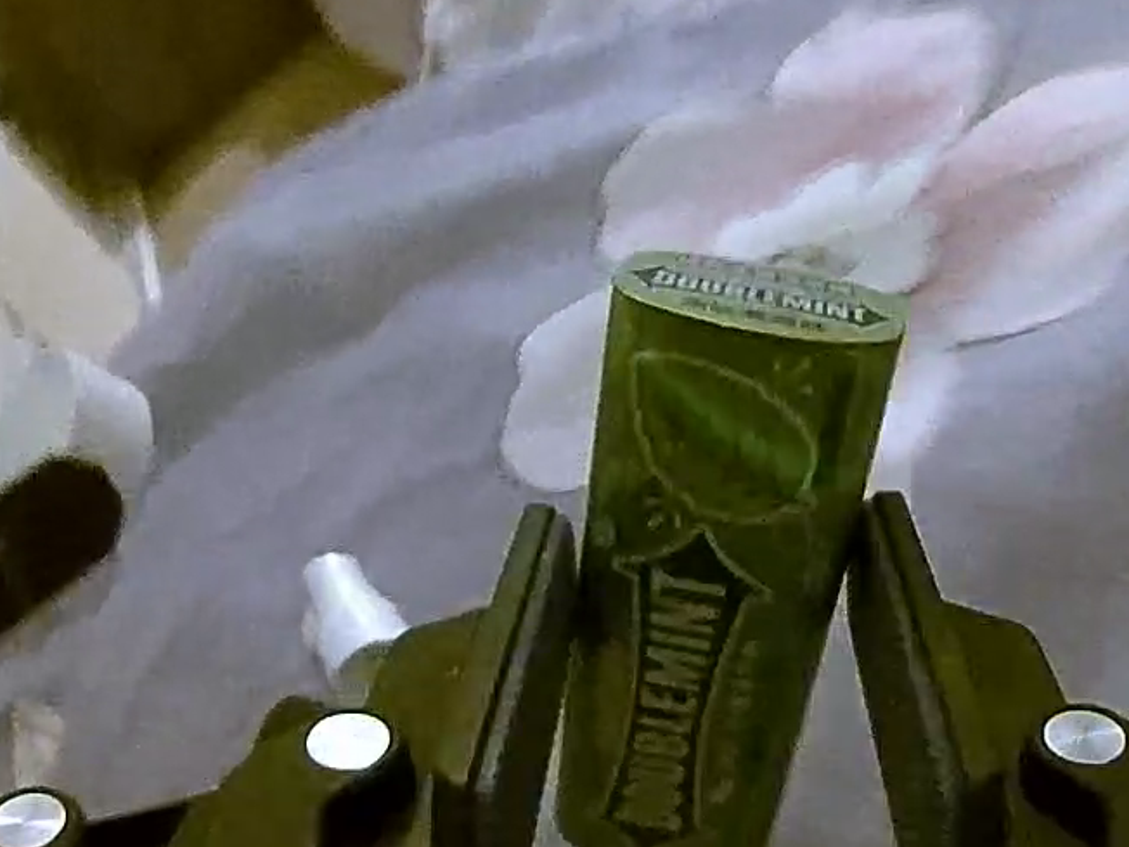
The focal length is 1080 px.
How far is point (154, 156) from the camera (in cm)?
186.0
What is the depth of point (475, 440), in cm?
26.8
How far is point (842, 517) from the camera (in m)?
0.11
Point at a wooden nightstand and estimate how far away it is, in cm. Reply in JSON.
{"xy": [120, 14], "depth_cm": 170.7}
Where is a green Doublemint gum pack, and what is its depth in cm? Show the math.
Pixel: (717, 568)
Edges: (582, 542), (839, 591)
Span in pixels = √((839 - 582)² + (591 - 542)²) = 262 px
Physical span ≈ 2.8 cm
Depth = focal length × physical span / span in pixels = 1080 × 2.8 / 262 = 11.5 cm
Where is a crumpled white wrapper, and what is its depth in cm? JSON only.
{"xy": [354, 603], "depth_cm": 23.3}
